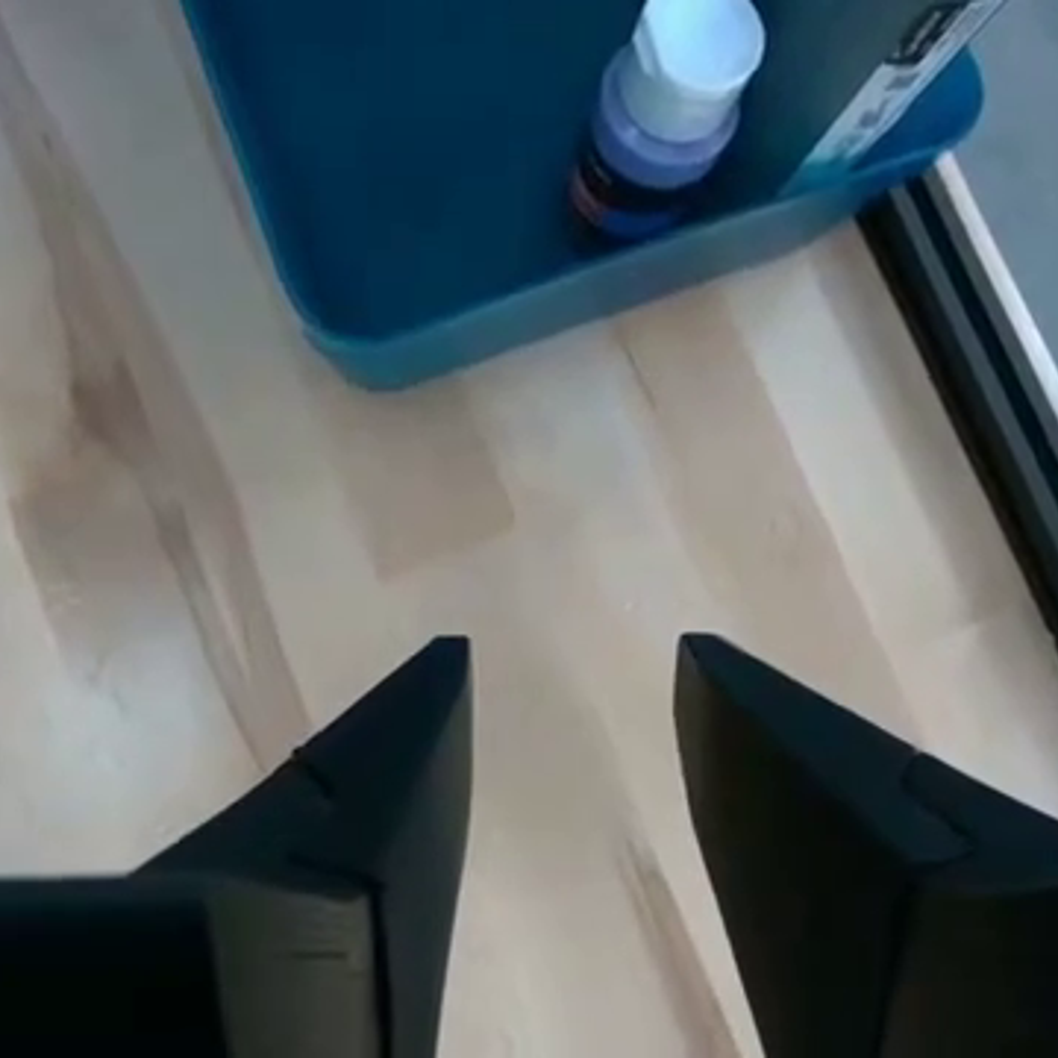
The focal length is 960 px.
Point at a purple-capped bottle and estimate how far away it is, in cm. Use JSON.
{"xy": [680, 72], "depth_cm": 19.7}
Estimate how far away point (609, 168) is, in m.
0.231
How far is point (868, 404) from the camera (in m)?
0.299
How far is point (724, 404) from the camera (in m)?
0.293
